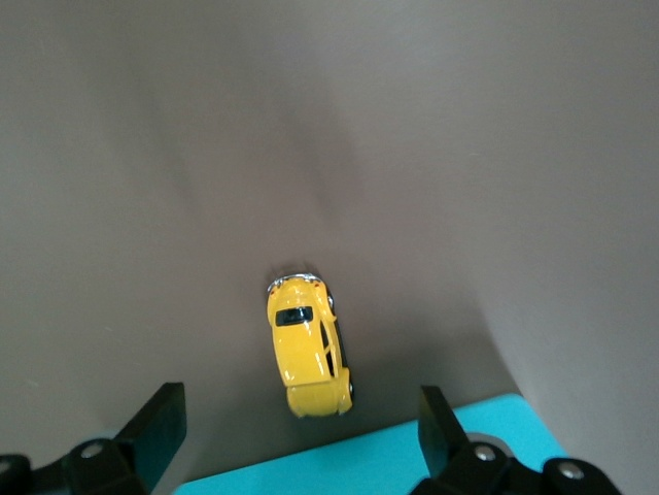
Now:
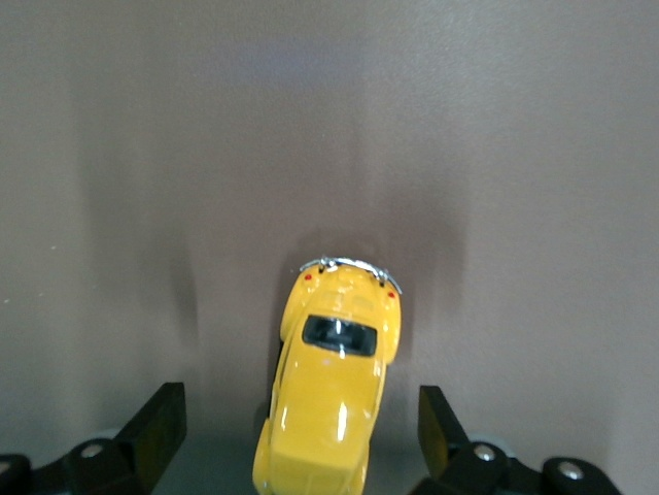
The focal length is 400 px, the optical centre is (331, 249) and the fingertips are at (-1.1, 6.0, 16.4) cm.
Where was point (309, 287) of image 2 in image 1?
[274, 297]
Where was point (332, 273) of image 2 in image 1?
[283, 286]
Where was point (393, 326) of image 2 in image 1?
[324, 301]
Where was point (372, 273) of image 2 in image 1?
[304, 278]
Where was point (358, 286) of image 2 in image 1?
[298, 287]
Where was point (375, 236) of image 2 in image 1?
[302, 258]
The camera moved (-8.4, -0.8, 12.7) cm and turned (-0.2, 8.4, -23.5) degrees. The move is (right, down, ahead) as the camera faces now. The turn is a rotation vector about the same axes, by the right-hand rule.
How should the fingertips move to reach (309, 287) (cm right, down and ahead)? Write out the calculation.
In image 1: (274, 297)
Lens distortion: small
Without the rotation = (274, 297) rotated by (0.2, -8.4, 23.5) degrees = (199, 257)
Parallax in x = 199 − 309 = -110 px
Pixels from centre = 199 − 331 = -132 px
Depth = (focal length × move right − pixels from centre × move ahead) / parallax = (400 × (-8.4) − (-132) × 12.7) / (-110) = (-3360 − (-1676.4)) / (-110) = -1683.6 / (-110) = 15.3 cm
Right of the camera = (x − centre x) × depth / focal length = (309 − 331) × 15.3 / 400 = -0.8 cm
Down from the camera = (y − centre y) × depth / focal length = (287 − 249) × 15.3 / 400 = 1.5 cm
From the fingertips = (right, down, depth) − fingertips = (-0.8, 1.5, 15.3) − (-1.1, 6.0, 16.4) = (0.3, -4.5, -1.1) cm
Between the fingers? no
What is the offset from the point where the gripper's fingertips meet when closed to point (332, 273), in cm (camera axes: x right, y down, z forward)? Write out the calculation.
In image 1: (283, 286)
Lens distortion: small
Without the rotation = (283, 286) rotated by (0.2, -8.4, 23.5) degrees = (213, 251)
Parallax in x = 213 − 332 = -119 px
Pixels from centre = 213 − 331 = -118 px
Depth = (focal length × move right − pixels from centre × move ahead) / parallax = (400 × (-8.4) − (-118) × 12.7) / (-119) = (-3360 − (-1498.6)) / (-119) = -1861.4 / (-119) = 15.6 cm
Right of the camera = (x − centre x) × depth / focal length = (332 − 331) × 15.6 / 400 = 0.0 cm
Down from the camera = (y − centre y) × depth / focal length = (273 − 249) × 15.6 / 400 = 0.9 cm
From the fingertips = (right, down, depth) − fingertips = (0.0, 0.9, 15.6) − (-1.1, 6.0, 16.4) = (1.1, -5.1, -0.8) cm
Between the fingers? no
